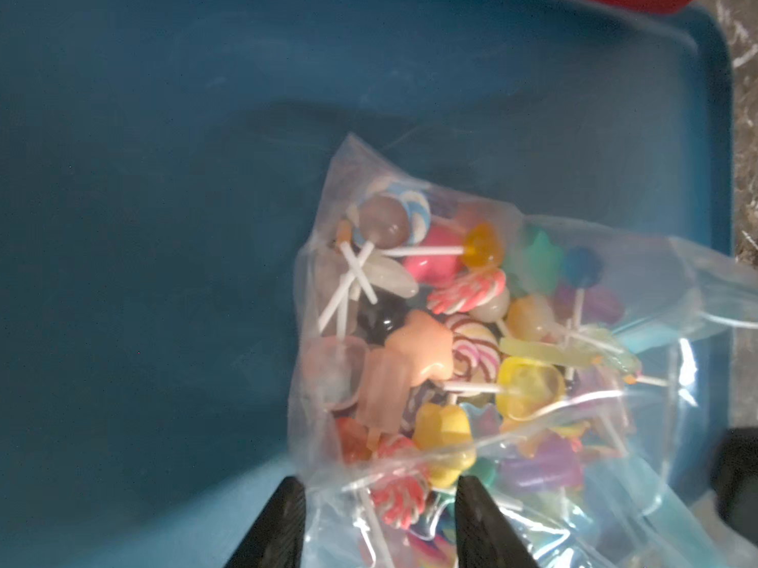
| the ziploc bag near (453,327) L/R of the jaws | right |
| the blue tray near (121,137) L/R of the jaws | left |
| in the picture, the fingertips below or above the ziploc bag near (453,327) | below |
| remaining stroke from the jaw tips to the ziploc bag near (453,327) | 0.031 m |
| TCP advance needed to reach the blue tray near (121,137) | 0.034 m |
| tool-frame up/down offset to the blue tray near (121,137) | up by 0.084 m |
